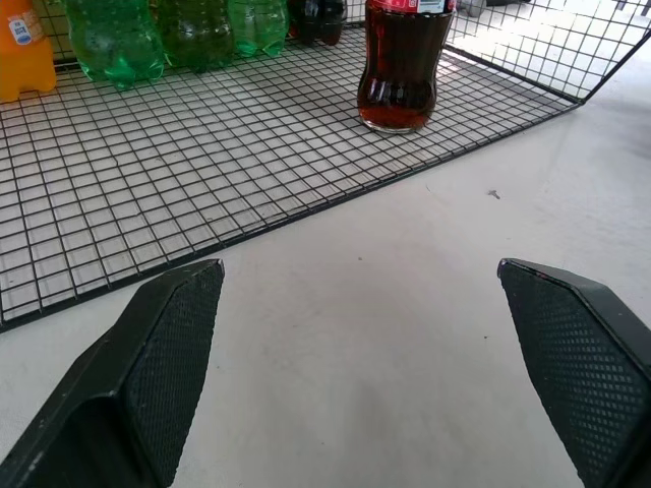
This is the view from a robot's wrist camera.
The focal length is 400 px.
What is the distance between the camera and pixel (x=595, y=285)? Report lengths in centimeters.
around 7.6 cm
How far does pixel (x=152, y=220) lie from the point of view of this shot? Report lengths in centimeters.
around 21.2 cm
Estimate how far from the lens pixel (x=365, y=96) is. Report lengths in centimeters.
around 29.1 cm
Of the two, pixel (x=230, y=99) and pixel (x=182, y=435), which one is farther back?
pixel (x=230, y=99)
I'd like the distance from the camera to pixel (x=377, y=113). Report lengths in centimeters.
around 28.9 cm
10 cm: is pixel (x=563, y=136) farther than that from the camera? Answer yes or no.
yes
